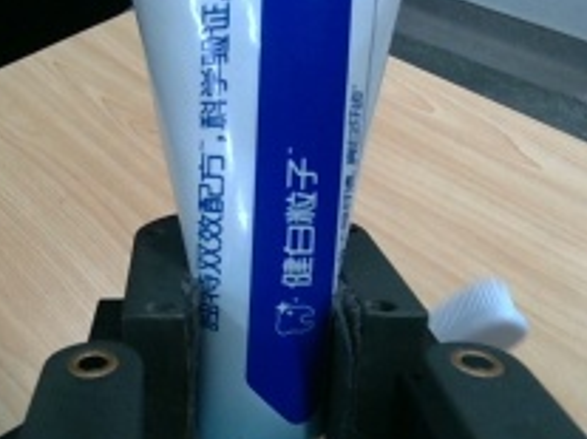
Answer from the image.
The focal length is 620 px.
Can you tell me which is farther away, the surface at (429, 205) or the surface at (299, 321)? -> The surface at (429, 205)
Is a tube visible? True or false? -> True
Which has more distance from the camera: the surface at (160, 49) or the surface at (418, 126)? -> The surface at (418, 126)
